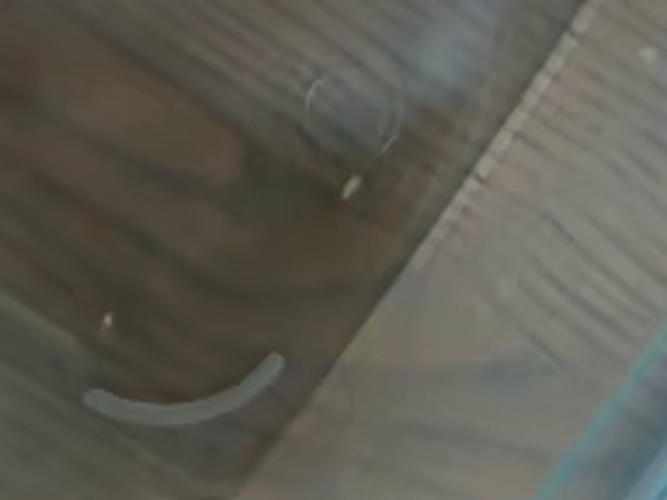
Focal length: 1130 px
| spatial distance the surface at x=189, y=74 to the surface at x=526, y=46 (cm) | 6 |
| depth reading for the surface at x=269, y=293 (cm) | 22 |
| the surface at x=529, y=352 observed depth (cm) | 23 |
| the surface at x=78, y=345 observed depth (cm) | 22 |
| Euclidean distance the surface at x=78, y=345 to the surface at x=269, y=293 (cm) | 4 |
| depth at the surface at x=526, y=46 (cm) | 22 |
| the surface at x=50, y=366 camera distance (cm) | 22 |
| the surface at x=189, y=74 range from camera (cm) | 21 |
